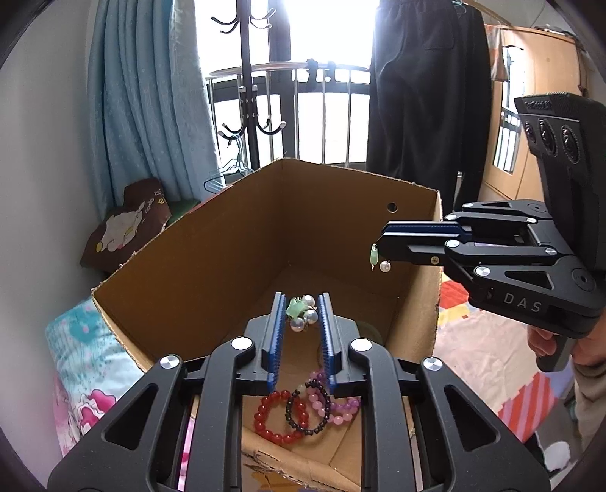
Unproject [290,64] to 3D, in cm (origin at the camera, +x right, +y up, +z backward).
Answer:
(-3.8, 79.4, -78.9)

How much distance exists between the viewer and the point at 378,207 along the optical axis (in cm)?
30.6

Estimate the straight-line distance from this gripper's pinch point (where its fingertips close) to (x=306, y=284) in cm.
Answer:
28.5

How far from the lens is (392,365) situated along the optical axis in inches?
2.56

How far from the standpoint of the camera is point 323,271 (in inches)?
16.89

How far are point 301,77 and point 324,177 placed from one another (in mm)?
855

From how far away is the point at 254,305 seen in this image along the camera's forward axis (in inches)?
14.91

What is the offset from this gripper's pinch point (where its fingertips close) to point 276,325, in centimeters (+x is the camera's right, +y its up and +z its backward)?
(-0.9, 0.3, 3.8)

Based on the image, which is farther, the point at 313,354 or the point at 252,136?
the point at 252,136

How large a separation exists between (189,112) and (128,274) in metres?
0.782

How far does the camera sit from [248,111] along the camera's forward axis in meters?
0.594

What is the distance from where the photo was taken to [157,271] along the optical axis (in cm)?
19.3

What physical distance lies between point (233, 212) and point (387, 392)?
257 mm

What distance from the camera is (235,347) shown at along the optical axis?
75 mm

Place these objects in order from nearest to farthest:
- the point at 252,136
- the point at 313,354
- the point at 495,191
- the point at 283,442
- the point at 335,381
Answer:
the point at 335,381
the point at 283,442
the point at 313,354
the point at 252,136
the point at 495,191

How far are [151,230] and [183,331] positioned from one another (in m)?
0.539

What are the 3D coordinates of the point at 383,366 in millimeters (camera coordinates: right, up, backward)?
(27, -39, -65)

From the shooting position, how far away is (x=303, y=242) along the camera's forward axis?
0.412m

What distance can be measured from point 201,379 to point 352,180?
11.53 inches

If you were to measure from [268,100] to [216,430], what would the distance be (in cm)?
110.3

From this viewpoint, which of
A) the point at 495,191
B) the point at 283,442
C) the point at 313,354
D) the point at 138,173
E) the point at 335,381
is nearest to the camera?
the point at 335,381

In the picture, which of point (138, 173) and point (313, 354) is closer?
point (313, 354)

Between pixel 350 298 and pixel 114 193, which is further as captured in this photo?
pixel 114 193

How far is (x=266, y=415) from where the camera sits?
0.783 ft

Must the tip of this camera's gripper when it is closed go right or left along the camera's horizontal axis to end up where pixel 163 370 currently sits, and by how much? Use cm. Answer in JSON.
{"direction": "left", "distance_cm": 4.4}

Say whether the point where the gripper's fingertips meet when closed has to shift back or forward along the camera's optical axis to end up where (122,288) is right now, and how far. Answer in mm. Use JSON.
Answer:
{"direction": "forward", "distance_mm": 28}

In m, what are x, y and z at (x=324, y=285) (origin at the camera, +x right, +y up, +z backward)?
(0.045, -0.067, -0.411)
